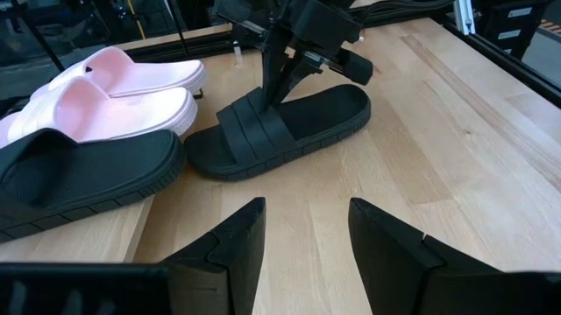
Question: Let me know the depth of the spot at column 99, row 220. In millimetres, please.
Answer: Its depth is about 263 millimetres.

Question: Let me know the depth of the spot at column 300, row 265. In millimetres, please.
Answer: Its depth is about 254 millimetres.

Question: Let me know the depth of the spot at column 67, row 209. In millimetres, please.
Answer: Its depth is about 252 millimetres.

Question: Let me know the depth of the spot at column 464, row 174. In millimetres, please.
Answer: Its depth is about 298 millimetres.

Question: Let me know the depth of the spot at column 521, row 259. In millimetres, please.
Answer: Its depth is about 232 millimetres.

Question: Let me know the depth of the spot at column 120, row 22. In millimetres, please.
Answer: Its depth is about 2352 millimetres.

